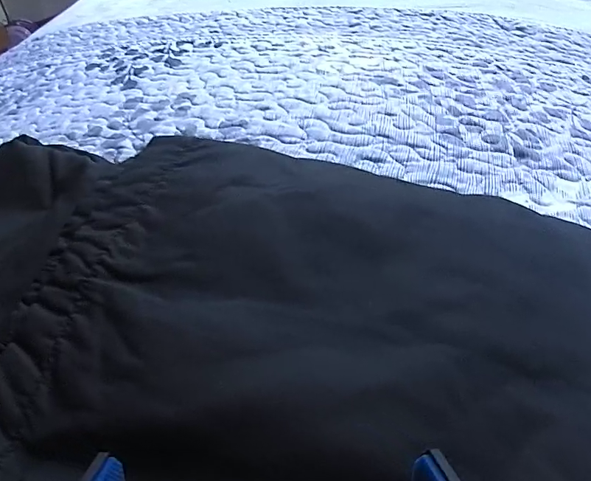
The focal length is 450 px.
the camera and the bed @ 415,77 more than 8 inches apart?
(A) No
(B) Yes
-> (B)
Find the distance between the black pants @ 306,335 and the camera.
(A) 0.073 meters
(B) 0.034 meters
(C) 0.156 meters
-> (C)
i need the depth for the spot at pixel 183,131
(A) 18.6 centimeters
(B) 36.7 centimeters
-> (B)
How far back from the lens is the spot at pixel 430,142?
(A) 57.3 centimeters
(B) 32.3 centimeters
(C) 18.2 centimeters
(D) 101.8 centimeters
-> (B)
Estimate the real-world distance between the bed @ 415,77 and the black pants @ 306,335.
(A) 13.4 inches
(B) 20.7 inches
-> (A)
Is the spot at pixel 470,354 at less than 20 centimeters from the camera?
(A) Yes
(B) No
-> (A)
